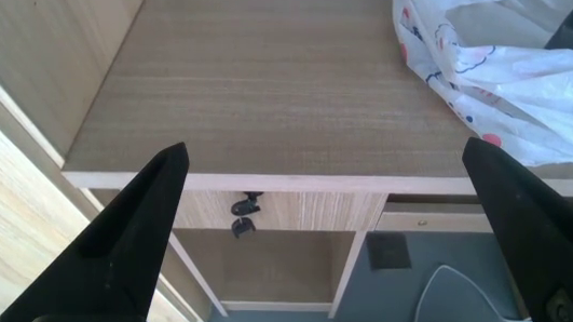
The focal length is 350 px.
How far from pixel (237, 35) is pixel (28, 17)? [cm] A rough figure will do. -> That's roughly 23 cm.
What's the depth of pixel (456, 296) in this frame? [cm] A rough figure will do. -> The depth is 99 cm.
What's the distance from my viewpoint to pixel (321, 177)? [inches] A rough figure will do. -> The camera is 13 in from pixel (321, 177).
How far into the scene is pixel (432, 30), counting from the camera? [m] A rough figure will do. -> About 0.36 m.
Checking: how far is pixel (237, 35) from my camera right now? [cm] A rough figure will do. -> Depth: 46 cm.
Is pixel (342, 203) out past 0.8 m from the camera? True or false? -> false
